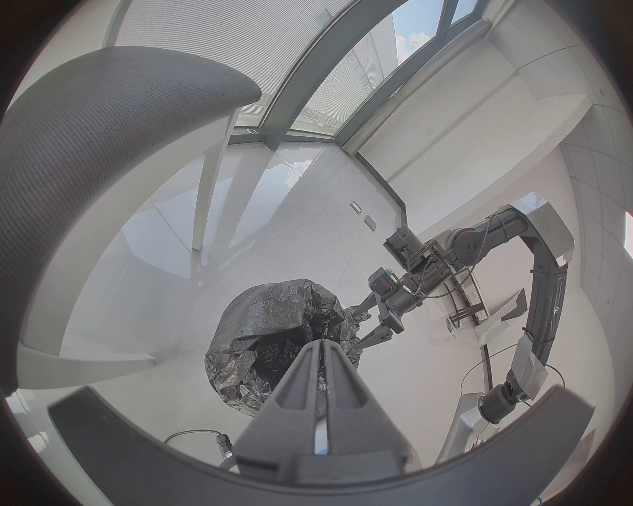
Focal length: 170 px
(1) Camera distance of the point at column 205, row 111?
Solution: 0.090 m
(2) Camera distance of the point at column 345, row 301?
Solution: 0.713 m
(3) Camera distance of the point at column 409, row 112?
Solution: 1.642 m
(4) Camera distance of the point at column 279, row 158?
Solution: 0.953 m
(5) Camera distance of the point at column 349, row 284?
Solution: 0.779 m
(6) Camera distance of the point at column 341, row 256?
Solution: 0.847 m
